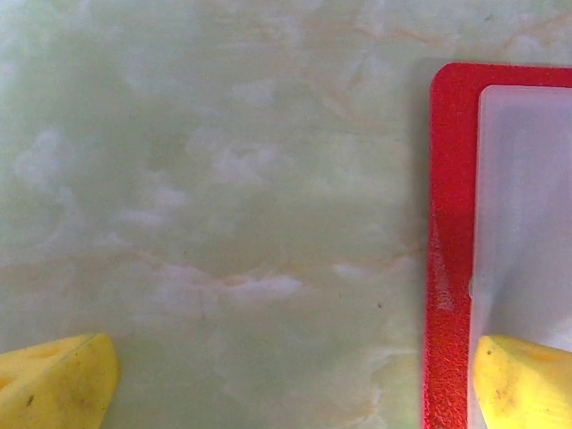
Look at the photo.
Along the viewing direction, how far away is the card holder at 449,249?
9.8 cm

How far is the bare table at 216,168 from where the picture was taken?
9.8 cm

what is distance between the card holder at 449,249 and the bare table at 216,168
6.1 cm

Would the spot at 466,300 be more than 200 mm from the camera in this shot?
no

